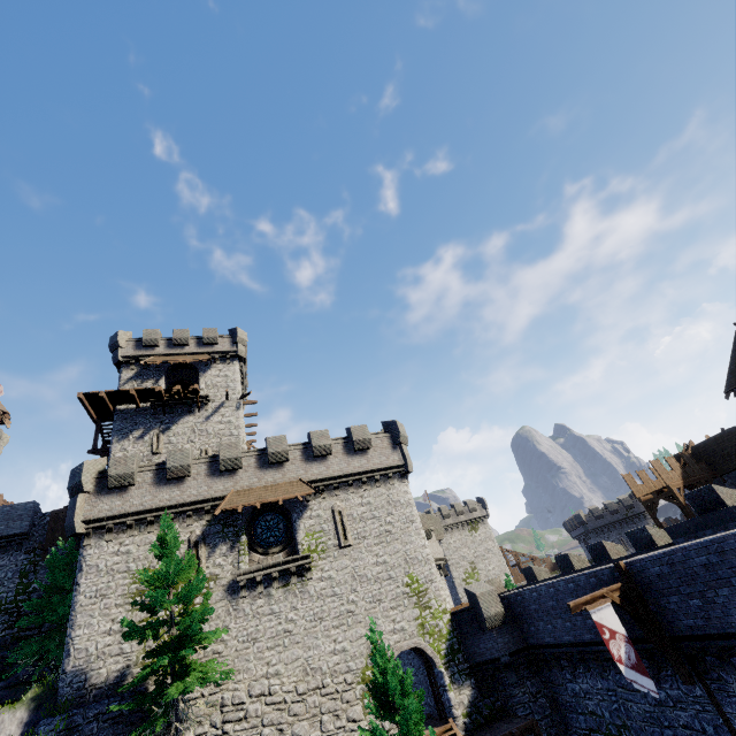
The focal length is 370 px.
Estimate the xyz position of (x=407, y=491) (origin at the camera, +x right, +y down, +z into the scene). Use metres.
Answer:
(2.83, 8.81, 26.22)

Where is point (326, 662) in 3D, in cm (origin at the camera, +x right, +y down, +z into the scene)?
(-220, 1543, 1925)

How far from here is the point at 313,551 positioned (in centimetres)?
2233

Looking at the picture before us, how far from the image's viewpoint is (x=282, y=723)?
17047 millimetres

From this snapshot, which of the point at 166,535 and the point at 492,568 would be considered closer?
the point at 166,535

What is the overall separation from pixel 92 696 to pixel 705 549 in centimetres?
2569

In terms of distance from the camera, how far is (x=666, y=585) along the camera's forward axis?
13.8 metres

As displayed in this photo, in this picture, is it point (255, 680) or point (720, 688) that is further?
point (255, 680)

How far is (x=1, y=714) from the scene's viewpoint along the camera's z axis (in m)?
15.8

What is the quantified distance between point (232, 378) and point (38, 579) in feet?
68.5

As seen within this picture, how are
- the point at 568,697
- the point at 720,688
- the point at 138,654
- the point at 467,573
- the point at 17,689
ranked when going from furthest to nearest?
the point at 467,573 → the point at 17,689 → the point at 568,697 → the point at 138,654 → the point at 720,688

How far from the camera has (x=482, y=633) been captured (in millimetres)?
21125

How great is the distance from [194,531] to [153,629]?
6.27 metres

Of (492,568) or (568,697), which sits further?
(492,568)

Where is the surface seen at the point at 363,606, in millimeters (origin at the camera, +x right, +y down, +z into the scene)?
(-232, 13749, 21203)

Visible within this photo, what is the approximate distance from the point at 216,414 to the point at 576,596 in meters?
28.1

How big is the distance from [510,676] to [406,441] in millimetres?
14772

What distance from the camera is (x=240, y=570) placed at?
20.3m

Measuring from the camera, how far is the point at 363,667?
64.0 ft

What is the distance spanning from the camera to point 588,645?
56.4 feet

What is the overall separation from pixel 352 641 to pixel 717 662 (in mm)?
15613

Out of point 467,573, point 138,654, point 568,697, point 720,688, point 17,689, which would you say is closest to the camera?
point 720,688

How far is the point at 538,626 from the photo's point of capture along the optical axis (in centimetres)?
1991
